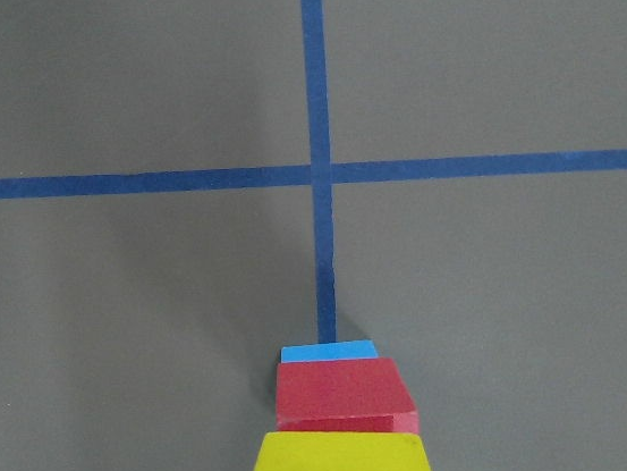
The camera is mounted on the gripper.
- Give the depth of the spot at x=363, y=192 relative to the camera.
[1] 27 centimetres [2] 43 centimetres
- 1
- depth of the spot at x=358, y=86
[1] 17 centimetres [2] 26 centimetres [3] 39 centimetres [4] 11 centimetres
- 2
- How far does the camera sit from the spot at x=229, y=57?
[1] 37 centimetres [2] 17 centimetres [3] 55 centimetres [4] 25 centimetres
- 4
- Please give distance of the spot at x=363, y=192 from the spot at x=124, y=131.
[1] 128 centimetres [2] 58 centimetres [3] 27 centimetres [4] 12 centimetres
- 4
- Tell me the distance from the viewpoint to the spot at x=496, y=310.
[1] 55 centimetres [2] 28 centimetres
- 2
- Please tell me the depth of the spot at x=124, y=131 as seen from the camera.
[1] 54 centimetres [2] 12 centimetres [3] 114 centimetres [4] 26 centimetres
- 4
